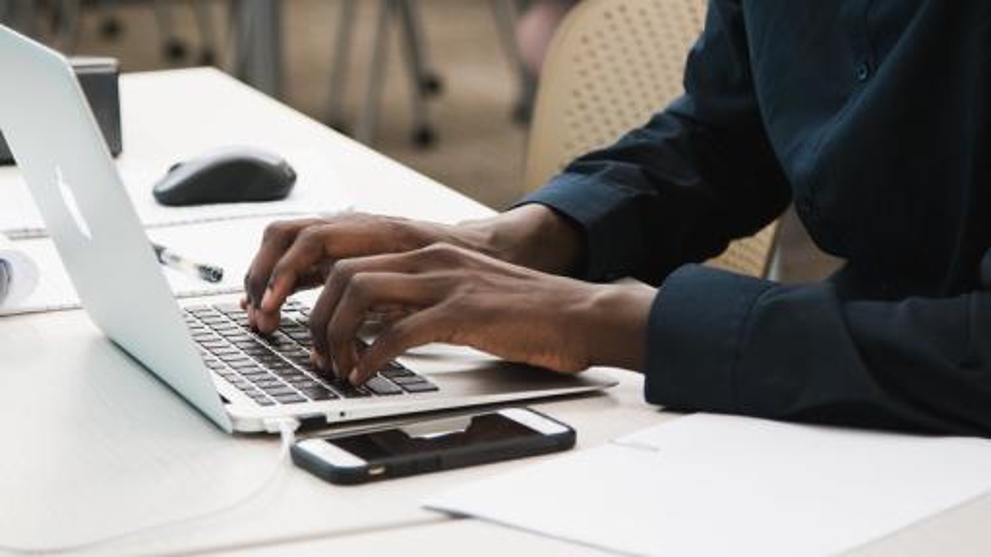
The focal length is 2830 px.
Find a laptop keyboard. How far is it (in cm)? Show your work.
Position in the image: (281, 360)
Opposite edges: (190, 331), (436, 389)
Span in pixels = sqrt((436 - 190)^2 + (389 - 331)^2) = 253 px
Real span: about 13.1 cm
Distance = focal length * real span / span in pixels = 2830 * 13.1 / 253 = 146.5 cm
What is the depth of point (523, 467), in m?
1.360
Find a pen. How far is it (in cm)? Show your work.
Position in the image: (188, 265)
Opposite edges: (151, 246), (223, 277)
Span in pixels = sqrt((223 - 151)^2 + (277 - 246)^2) = 78 px
Real span: about 4.6 cm
Distance = focal length * real span / span in pixels = 2830 * 4.6 / 78 = 166.9 cm
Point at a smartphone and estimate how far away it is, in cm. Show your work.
Position in the image: (432, 445)
Opposite edges: (293, 461), (573, 430)
Span in pixels = sqrt((573 - 293)^2 + (461 - 430)^2) = 282 px
Real span: about 13.6 cm
Distance = focal length * real span / span in pixels = 2830 * 13.6 / 282 = 136.5 cm
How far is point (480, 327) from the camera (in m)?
1.436
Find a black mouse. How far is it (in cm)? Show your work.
Position in the image: (227, 178)
Opposite edges: (151, 190), (295, 171)
Span in pixels = sqrt((295 - 151)^2 + (190 - 171)^2) = 145 px
Real span: about 9.4 cm
Distance = focal length * real span / span in pixels = 2830 * 9.4 / 145 = 183.5 cm
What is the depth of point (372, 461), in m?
1.342
